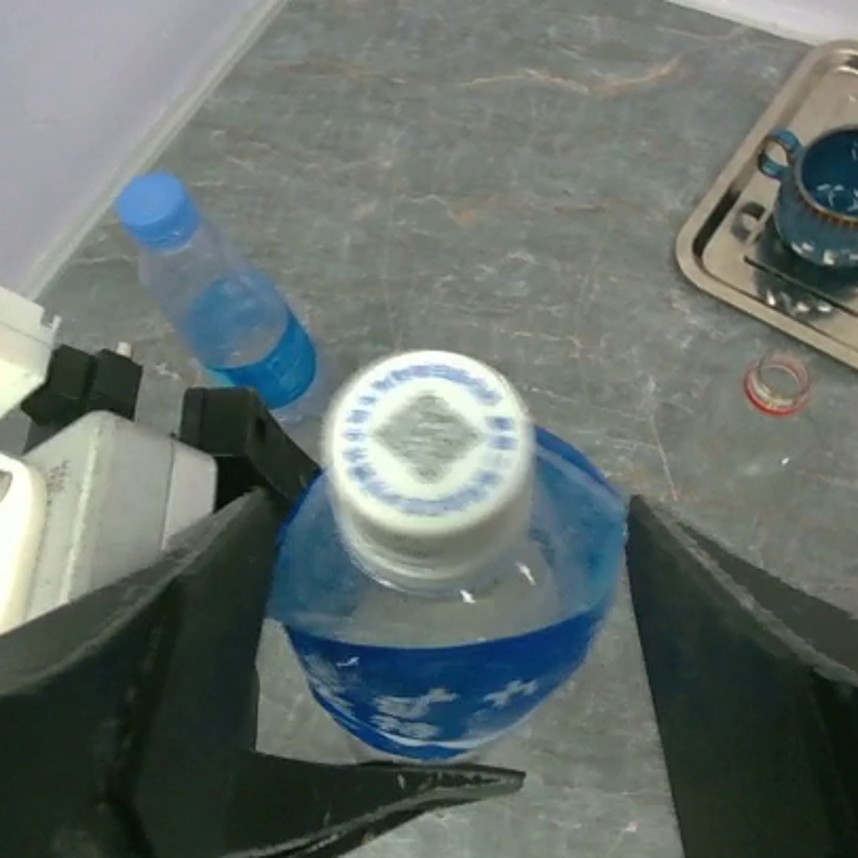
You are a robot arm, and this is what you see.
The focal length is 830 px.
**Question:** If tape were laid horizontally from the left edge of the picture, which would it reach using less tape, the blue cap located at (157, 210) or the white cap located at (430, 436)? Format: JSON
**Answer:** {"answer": "the blue cap"}

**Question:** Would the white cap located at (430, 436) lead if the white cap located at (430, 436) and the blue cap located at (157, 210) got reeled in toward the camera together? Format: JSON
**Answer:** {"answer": "yes"}

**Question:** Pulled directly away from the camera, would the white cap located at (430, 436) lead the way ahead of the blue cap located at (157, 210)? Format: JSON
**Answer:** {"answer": "no"}

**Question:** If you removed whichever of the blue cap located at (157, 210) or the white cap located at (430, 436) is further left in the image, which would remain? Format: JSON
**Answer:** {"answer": "the white cap"}

